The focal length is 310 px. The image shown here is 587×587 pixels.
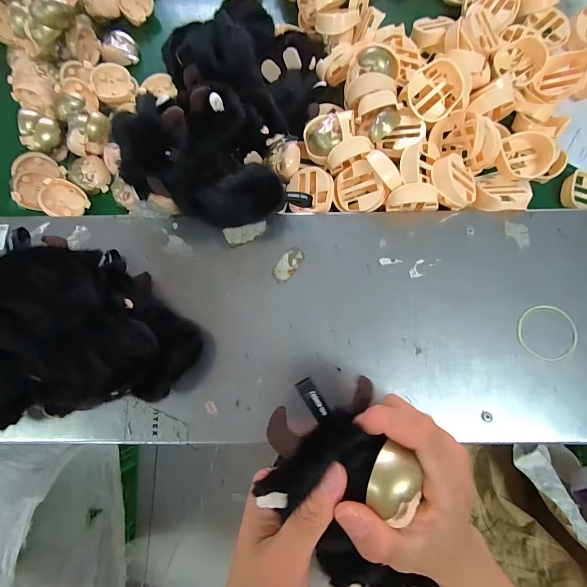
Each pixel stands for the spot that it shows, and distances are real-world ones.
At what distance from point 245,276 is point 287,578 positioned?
24.7cm

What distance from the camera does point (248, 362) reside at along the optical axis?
0.316 metres

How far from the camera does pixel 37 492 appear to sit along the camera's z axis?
458 mm

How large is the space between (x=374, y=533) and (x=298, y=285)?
0.219m

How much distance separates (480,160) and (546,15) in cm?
25.5

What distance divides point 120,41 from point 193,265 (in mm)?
350

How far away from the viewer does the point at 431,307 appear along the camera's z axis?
32.6cm

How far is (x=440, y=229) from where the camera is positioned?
347 mm

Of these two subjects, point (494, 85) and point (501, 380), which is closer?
point (501, 380)

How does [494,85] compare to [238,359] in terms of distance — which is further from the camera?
[494,85]

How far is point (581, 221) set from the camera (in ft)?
1.110

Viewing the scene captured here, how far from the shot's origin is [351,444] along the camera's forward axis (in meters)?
0.188

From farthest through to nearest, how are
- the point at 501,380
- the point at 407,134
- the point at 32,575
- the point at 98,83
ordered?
the point at 32,575 > the point at 98,83 > the point at 407,134 > the point at 501,380

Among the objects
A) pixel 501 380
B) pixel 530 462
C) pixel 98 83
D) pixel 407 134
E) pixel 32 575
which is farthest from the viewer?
pixel 530 462

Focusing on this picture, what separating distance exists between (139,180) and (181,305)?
0.129m

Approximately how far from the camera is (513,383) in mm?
306

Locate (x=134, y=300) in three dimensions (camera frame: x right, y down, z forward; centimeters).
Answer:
(-14.2, 0.6, 28.1)

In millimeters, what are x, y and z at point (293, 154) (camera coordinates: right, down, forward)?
(0, -163, 368)

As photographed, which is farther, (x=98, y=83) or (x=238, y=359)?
(x=98, y=83)

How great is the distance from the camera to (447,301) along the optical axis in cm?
32.7

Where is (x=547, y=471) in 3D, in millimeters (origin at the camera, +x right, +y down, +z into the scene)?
(459, 321, 569)

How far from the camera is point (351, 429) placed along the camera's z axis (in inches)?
7.72

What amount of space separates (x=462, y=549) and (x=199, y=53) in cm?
50.7
